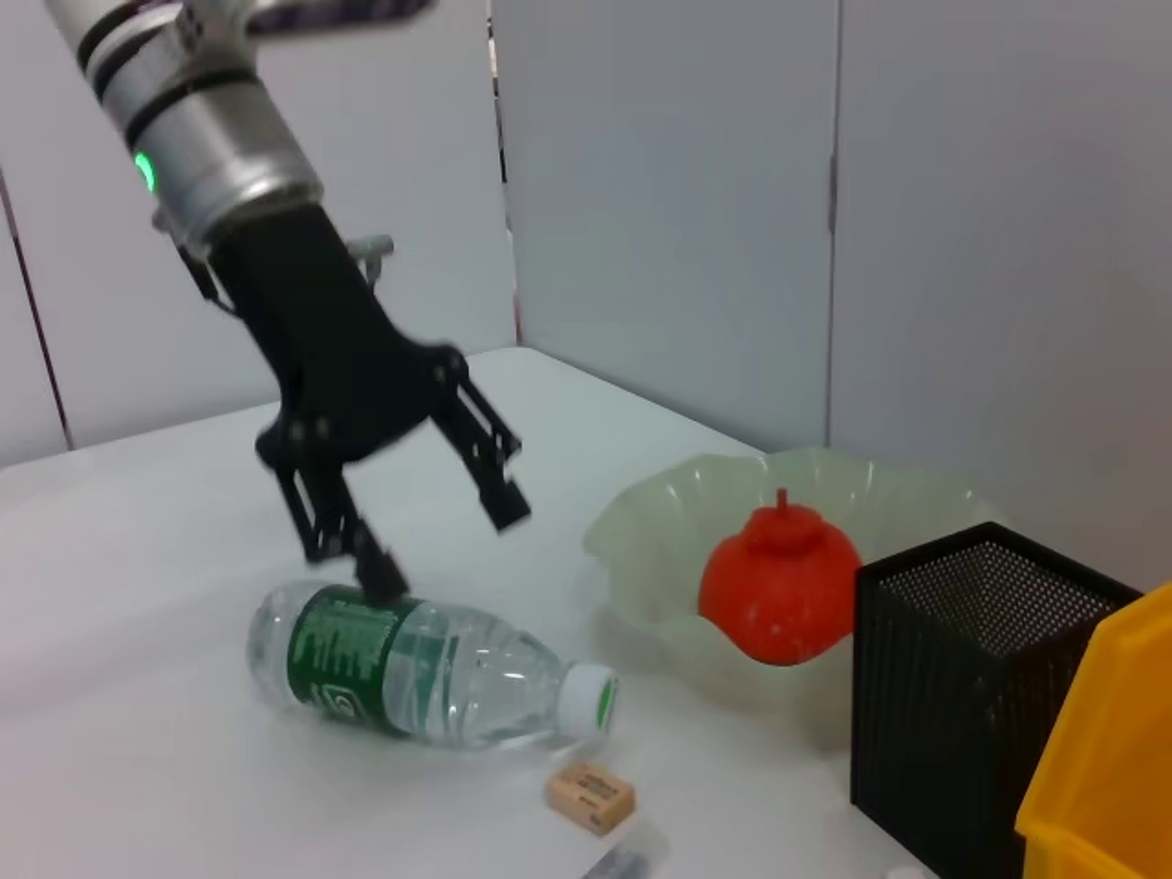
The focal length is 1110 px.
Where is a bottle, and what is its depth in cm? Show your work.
Location: (431, 669)
Edge pixels: (417, 743), (443, 602)
Apparent size = sqrt((443 - 417)**2 + (743 - 602)**2) = 143 px
Actual size ~ 6.3 cm
Distance = focal length * actual size / apparent size = 1110 * 6.3 / 143 = 48.9 cm
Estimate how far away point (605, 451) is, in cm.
82.0
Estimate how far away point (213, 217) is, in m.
0.403
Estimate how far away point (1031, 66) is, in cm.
56.6
